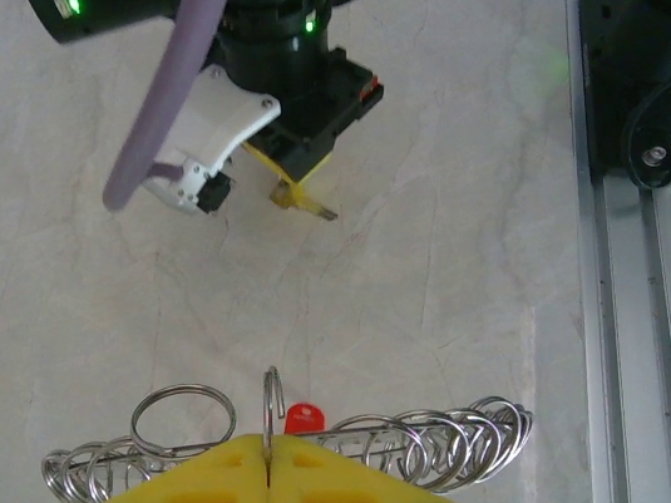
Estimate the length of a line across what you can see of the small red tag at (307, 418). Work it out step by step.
Real size ≈ 2.2 cm
Endpoints: (286, 418), (324, 418)
Size in pixels = 324 - 286 = 38 px
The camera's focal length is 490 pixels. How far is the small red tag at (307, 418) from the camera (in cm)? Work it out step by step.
Depth = focal length × real size / size in pixels = 490 × 2.2 / 38 = 28.4 cm
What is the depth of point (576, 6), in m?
0.410
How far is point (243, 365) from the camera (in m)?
0.311
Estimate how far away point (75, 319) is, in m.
0.338
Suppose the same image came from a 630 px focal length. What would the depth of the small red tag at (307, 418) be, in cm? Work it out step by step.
Depth = focal length × real size / size in pixels = 630 × 2.2 / 38 = 36.5 cm
